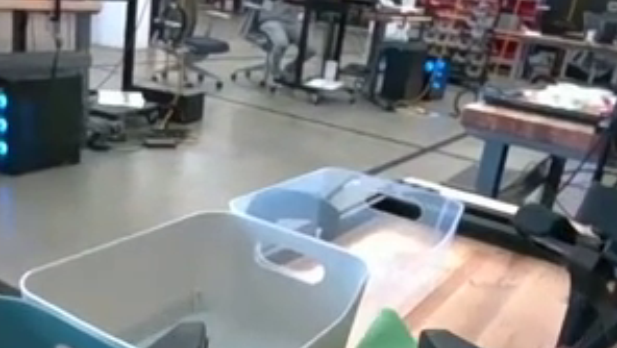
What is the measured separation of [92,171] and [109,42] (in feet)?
7.034

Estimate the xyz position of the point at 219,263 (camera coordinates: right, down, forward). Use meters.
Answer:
(-0.067, 0.068, 0.501)

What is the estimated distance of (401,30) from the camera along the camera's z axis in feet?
20.288

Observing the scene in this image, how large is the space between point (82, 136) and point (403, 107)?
3368 mm

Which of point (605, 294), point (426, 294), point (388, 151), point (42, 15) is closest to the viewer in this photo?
point (605, 294)

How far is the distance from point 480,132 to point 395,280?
1.312 meters

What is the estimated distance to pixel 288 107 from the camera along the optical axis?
19.857 feet

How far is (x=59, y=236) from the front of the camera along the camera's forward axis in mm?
2791

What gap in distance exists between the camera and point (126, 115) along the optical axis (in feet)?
14.778

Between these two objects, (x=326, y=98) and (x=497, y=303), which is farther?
(x=326, y=98)

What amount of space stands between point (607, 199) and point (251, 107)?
215.02 inches

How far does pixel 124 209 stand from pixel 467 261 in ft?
8.954

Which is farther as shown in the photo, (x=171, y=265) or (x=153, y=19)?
(x=153, y=19)

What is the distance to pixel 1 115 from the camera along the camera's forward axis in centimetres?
338.8

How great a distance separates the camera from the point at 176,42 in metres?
5.771

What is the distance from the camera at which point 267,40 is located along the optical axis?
249.07 inches

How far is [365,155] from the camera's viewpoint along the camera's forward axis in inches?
192.97

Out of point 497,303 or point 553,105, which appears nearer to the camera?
point 497,303

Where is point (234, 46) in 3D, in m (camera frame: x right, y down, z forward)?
(-0.714, -1.186, 6.515)

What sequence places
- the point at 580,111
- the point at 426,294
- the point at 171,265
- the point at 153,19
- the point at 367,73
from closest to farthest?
the point at 171,265 < the point at 426,294 < the point at 580,111 < the point at 153,19 < the point at 367,73

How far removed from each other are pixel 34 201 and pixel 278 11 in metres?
3.638

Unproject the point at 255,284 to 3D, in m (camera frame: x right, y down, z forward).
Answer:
(-0.040, 0.082, 0.493)

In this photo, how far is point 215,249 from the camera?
49.8 centimetres
